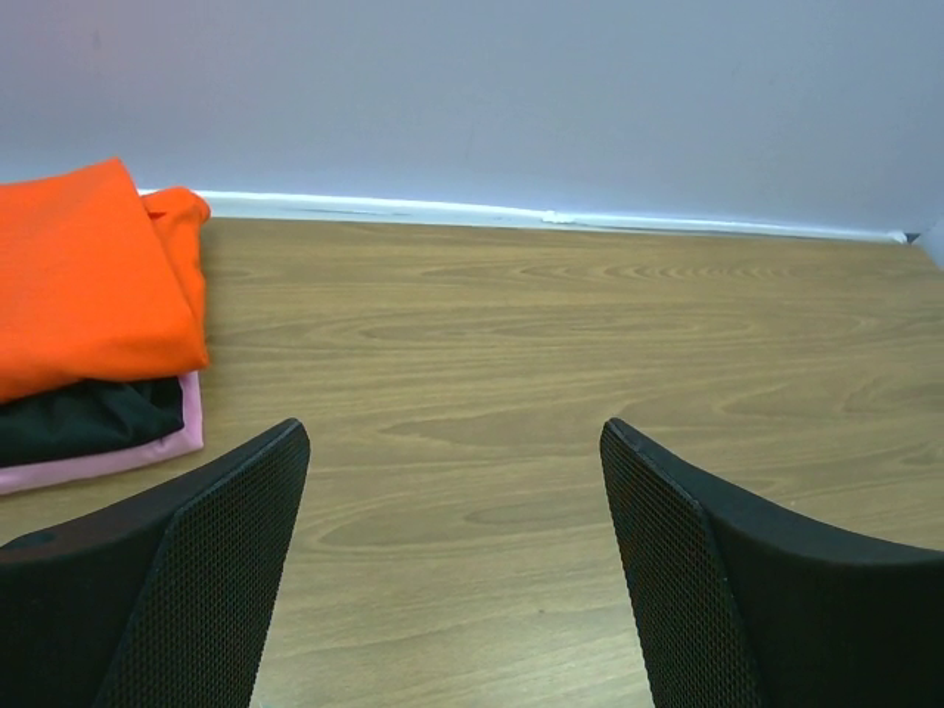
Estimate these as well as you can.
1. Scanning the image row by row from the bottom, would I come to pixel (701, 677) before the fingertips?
Yes
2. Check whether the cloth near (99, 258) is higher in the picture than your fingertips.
Yes
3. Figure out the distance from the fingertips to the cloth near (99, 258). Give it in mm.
Roughly 323 millimetres
